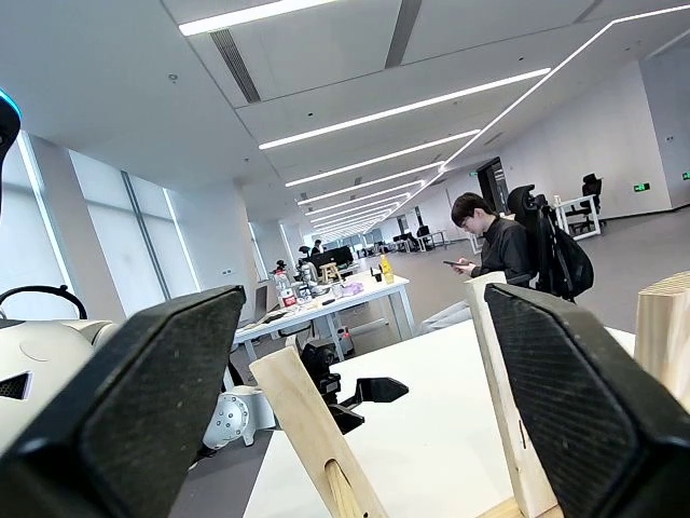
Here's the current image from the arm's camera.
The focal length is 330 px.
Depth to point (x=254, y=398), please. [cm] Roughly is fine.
38
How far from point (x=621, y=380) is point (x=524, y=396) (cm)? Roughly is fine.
3
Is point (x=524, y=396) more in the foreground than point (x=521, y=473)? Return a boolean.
true
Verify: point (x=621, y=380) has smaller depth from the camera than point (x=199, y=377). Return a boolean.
true
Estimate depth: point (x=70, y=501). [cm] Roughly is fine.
5
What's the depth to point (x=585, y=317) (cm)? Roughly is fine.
7
